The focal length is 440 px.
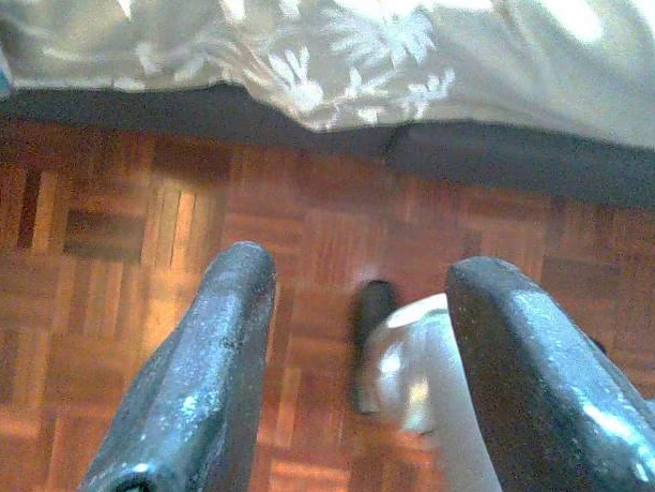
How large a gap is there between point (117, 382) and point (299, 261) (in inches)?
14.19

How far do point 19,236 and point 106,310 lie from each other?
195 mm

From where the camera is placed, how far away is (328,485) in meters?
0.695

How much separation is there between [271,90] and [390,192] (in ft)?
1.181

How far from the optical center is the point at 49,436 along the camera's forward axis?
0.713 meters

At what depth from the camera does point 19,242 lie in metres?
0.717

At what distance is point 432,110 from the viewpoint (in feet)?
1.259

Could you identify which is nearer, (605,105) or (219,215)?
(605,105)

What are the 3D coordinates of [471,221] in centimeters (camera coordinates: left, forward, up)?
(-23.1, 68.7, 3.9)

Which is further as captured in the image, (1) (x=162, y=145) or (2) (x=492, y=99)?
(1) (x=162, y=145)

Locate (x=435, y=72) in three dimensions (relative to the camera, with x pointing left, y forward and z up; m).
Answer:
(-0.083, 0.329, 0.133)

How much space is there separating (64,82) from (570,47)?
413mm

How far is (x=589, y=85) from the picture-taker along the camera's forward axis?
1.006ft

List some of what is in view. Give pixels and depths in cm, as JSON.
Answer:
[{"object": "bedding", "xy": [338, 54], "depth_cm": 31.6}]

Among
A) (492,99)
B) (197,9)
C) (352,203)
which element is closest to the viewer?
(197,9)

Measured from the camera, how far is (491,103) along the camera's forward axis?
0.355m

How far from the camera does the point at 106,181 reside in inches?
27.86

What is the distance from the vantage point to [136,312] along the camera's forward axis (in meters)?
0.704
